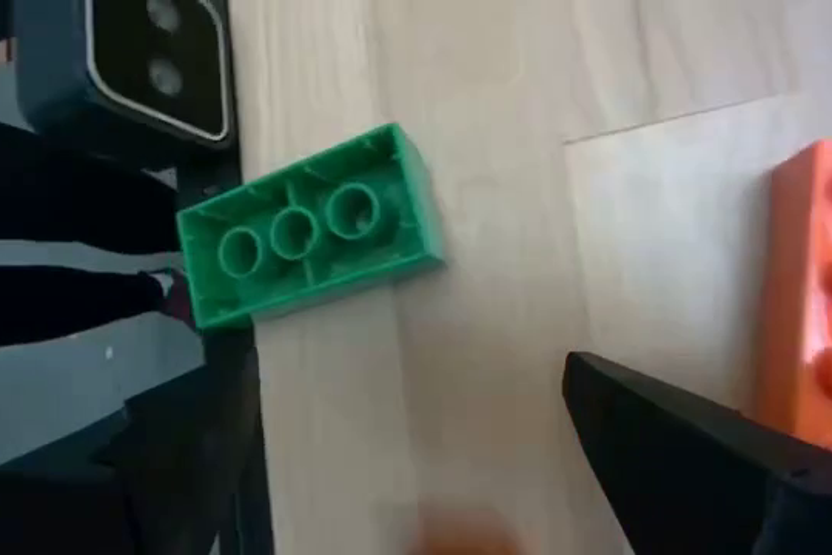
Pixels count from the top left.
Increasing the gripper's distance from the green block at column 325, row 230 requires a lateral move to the right.
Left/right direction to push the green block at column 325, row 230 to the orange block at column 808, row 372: right.
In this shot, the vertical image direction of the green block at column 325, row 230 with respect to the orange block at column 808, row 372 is up.
